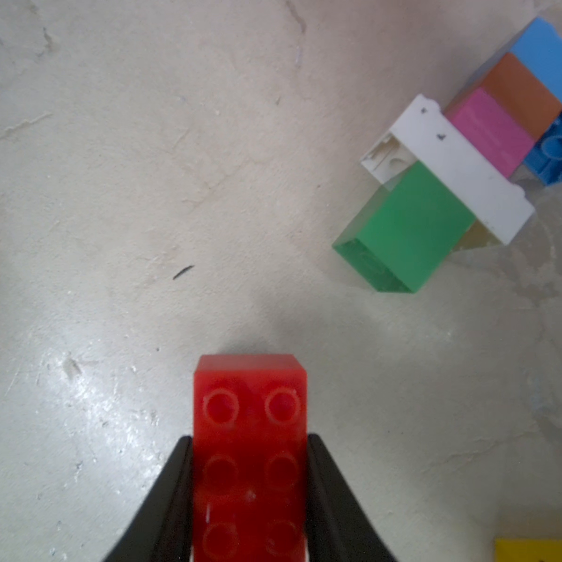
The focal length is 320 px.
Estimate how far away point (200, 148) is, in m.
0.152
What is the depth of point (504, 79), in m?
0.127
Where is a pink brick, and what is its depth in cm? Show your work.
Pixel: (479, 118)
Opposite edges: (463, 101), (522, 161)
Size in pixels = sqrt((522 - 463)^2 + (161 - 101)^2) = 84 px
True size ≈ 3.3 cm
Distance = focal length * true size / size in pixels = 320 * 3.3 / 84 = 12.6 cm
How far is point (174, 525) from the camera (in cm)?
7.1
